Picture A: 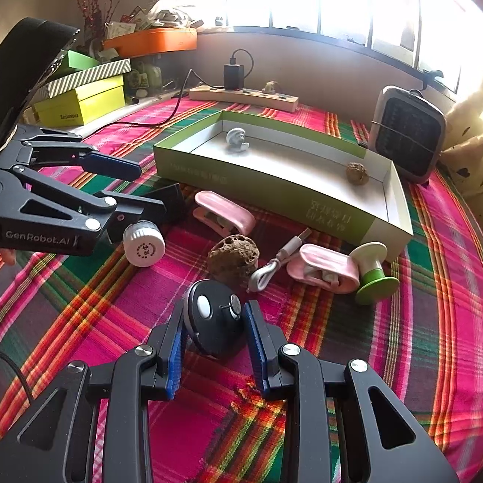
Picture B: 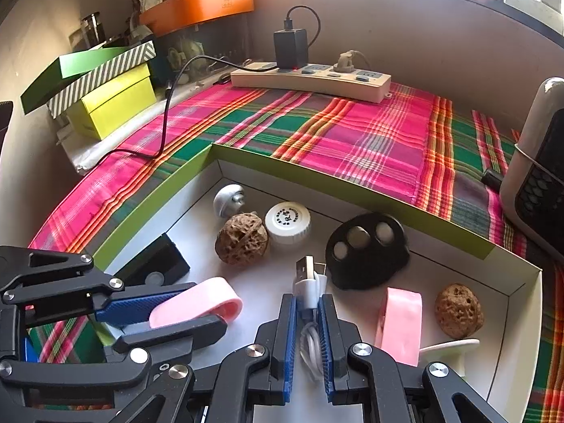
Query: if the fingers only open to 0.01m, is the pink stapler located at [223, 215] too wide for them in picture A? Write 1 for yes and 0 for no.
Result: 1
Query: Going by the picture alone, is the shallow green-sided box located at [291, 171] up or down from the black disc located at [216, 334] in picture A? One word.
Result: Up.
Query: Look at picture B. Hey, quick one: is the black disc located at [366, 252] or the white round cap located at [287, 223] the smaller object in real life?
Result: The white round cap.
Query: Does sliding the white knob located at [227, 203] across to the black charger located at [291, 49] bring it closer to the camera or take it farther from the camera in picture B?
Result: Farther.
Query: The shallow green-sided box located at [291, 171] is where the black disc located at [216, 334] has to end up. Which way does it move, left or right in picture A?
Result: Right.
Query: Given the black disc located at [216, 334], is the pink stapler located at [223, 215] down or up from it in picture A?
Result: Up.
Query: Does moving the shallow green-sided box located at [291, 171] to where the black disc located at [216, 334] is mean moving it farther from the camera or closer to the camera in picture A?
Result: Closer.
